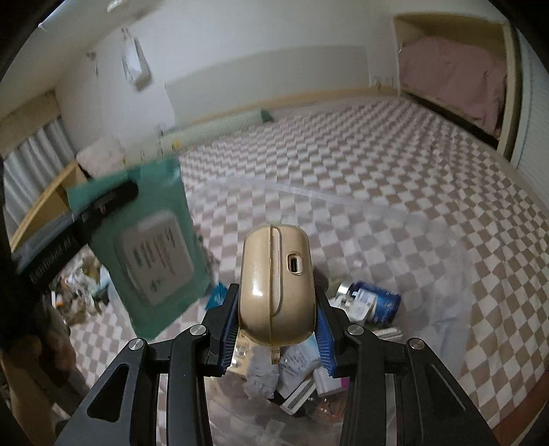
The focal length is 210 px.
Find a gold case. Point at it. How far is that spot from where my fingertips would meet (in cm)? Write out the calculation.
Where the fingertips would meet: at (278, 294), depth: about 12.9 cm
Gold case: at (276, 281), depth: about 10.3 cm
Ahead = object depth - fingertip depth = 10.3 - 12.9 = -2.6 cm
Right of the fingertips: about -0.1 cm
Down from the fingertips: about -1.4 cm
Distance = sqrt(ahead^2 + right^2 + down^2) = sqrt((-2.6)^2 + (-0.1)^2 + (-1.4)^2) = 3.0 cm
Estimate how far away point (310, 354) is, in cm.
22.9
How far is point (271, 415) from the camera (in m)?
0.235
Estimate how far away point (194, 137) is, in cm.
99.8
